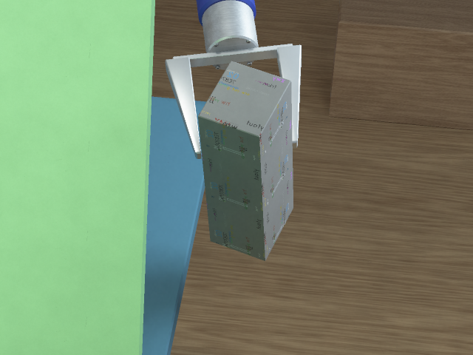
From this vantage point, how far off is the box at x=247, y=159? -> 1.41 meters.
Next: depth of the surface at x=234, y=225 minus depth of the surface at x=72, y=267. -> 0.46 meters.
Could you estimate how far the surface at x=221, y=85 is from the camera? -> 1.41 meters.
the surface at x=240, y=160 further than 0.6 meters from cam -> Yes.
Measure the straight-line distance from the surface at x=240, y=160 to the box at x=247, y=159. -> 0.01 meters.
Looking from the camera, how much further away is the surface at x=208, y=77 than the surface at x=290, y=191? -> 2.27 meters.
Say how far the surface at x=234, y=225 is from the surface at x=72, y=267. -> 0.48 meters.
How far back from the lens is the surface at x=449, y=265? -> 3.12 meters.
